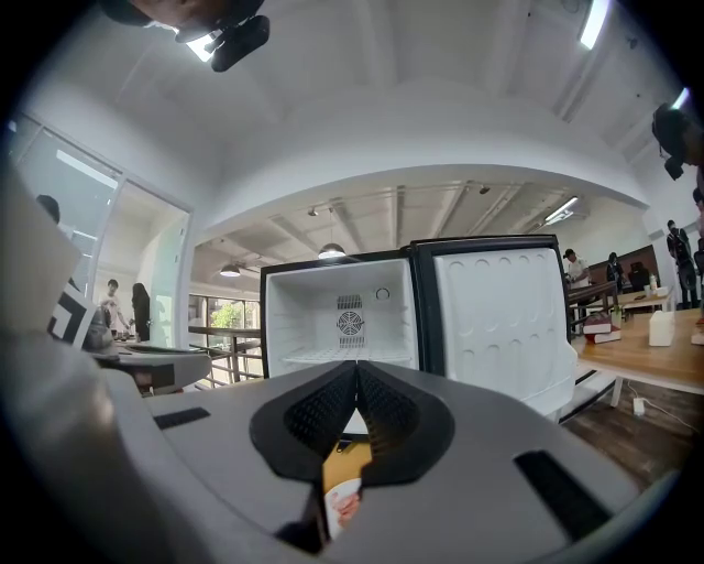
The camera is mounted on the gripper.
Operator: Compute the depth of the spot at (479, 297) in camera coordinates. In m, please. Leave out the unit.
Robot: 0.281
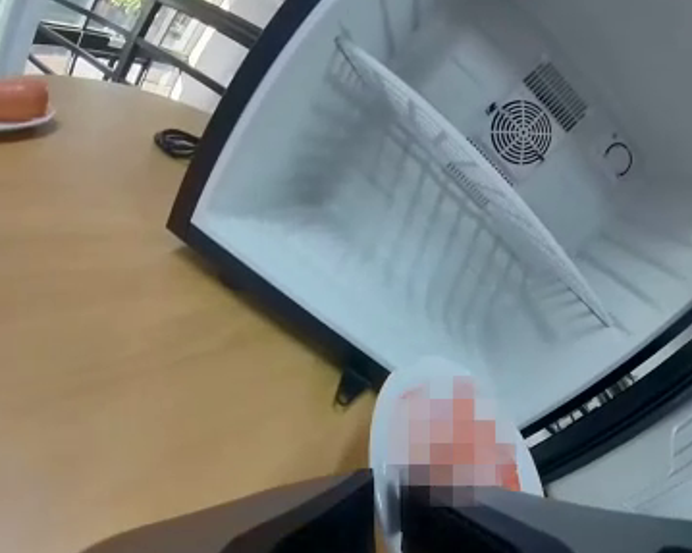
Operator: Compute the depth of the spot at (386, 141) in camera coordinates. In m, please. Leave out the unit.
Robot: 0.363
